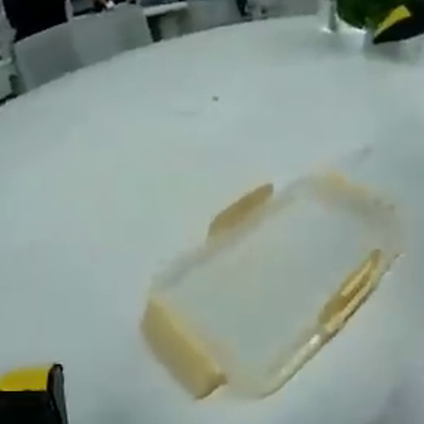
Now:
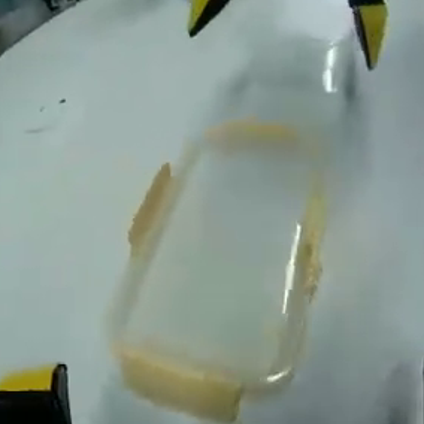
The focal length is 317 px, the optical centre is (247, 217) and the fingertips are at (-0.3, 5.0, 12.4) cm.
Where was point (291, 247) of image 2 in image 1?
[332, 292]
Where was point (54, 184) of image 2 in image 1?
[177, 160]
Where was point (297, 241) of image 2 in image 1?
[338, 290]
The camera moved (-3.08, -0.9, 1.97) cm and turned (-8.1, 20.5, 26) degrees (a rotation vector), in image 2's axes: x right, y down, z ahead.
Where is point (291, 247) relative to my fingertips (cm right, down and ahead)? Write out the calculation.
Same point in image 1: (332, 292)
Lens distortion: too large to triangulate
Depth by eye ≈ 18.6 cm
Right of the camera = (x - centre x) * depth / focal length = (291 - 247) * 18.6 / 317 = 2.6 cm
Down from the camera = (y - centre y) * depth / focal length = (247 - 217) * 18.6 / 317 = 1.8 cm
From the fingertips = (right, down, depth) - fingertips = (2.6, 1.8, 18.6) - (-0.3, 5.0, 12.4) = (2.9, -3.2, 6.2) cm
If I closed now, would that point be between the fingertips? no
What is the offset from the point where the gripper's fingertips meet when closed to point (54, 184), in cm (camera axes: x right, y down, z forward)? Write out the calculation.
Same point in image 1: (177, 160)
Lens distortion: too large to triangulate
Depth by eye ≈ 24.1 cm
Right of the camera ≈ -17.0 cm
Down from the camera ≈ -2.9 cm
From the fingertips = (right, down, depth) - fingertips = (-17.0, -2.9, 24.1) - (-0.3, 5.0, 12.4) = (-16.7, -7.9, 11.7) cm
If I closed now, would that point be between the fingertips? no
